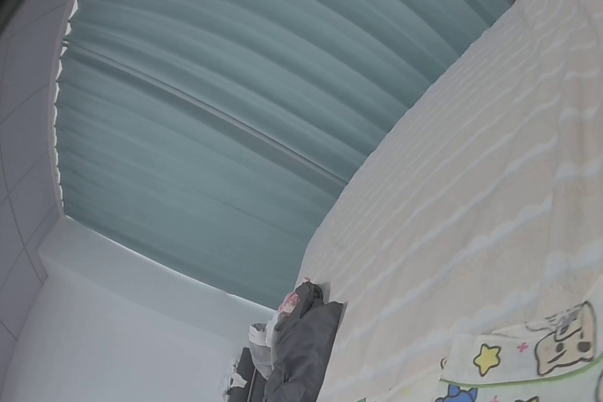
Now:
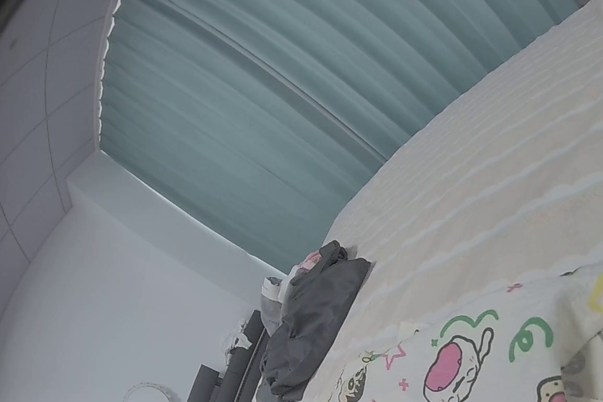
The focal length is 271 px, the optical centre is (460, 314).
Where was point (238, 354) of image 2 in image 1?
[235, 393]
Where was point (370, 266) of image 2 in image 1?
[342, 307]
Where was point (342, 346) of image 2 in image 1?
[330, 384]
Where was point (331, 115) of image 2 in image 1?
[285, 148]
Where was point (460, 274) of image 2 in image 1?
[412, 320]
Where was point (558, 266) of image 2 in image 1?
[478, 316]
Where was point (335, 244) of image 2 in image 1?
[309, 284]
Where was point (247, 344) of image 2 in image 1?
[242, 383]
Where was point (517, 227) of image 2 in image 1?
[450, 277]
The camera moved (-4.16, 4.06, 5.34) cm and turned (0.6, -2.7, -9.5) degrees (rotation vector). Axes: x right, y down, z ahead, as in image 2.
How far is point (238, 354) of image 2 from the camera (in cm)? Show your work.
In image 1: (235, 393)
Lens distortion: too large to triangulate
Depth by eye ≈ 187.2 cm
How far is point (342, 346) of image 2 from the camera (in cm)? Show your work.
In image 1: (330, 384)
Lens distortion: too large to triangulate
Depth by eye ≈ 39.0 cm
